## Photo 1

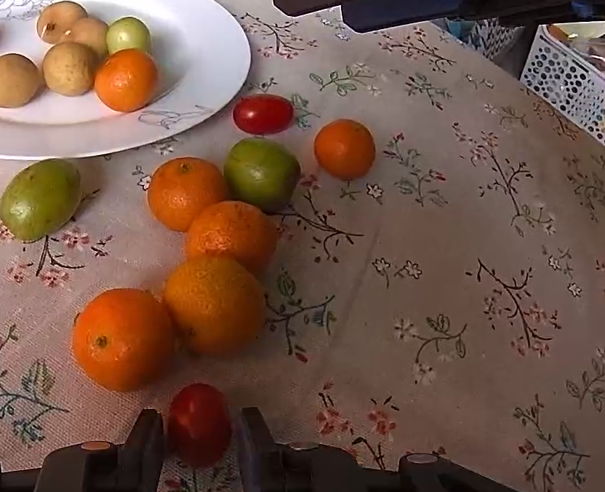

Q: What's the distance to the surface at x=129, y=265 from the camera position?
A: Around 20.1 centimetres
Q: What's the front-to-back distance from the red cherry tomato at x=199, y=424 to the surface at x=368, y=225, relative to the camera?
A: Around 9.9 centimetres
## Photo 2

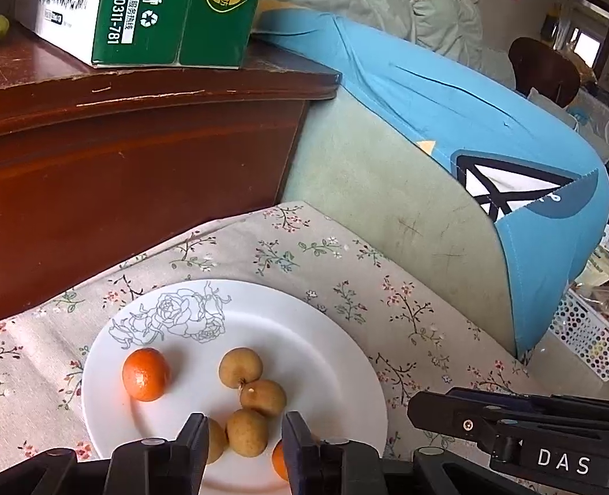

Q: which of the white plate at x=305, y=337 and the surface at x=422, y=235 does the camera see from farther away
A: The surface at x=422, y=235
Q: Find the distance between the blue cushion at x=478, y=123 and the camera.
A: Around 36.3 centimetres
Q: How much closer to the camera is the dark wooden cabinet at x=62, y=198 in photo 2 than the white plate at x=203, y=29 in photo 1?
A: 4.1 centimetres
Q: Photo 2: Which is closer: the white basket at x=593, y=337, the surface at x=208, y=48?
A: The surface at x=208, y=48
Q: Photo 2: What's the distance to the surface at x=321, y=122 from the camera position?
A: Around 46.4 centimetres
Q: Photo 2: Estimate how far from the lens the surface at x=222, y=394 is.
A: Around 26.7 centimetres
